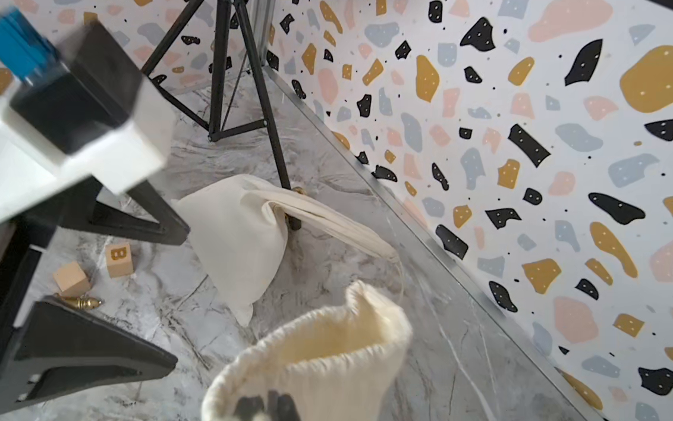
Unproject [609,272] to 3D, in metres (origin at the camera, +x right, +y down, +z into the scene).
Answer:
(0.307, 0.064, 0.531)

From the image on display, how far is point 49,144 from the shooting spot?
0.115 meters

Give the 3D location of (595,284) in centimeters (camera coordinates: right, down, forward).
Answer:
(30.2, 8.0, 54.9)

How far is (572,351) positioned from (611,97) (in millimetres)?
313

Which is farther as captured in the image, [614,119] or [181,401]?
[614,119]

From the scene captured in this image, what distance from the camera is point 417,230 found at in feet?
2.232

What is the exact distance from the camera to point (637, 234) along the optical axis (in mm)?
498

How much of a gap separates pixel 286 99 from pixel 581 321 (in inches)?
22.03

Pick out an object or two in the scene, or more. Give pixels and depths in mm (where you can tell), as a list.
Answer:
- limp cream bag (242, 230): 454 mm
- music stand (230, 38)

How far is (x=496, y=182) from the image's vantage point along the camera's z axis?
586 mm

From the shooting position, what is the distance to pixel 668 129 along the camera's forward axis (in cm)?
44.5

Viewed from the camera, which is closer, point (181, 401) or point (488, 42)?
point (181, 401)

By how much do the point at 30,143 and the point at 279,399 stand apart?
10.5cm

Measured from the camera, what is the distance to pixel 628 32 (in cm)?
43.5

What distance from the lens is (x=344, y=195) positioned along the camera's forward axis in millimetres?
676

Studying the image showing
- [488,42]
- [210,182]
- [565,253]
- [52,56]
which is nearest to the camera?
[52,56]

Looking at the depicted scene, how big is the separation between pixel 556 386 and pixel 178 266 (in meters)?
0.522

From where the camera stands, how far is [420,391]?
522 millimetres
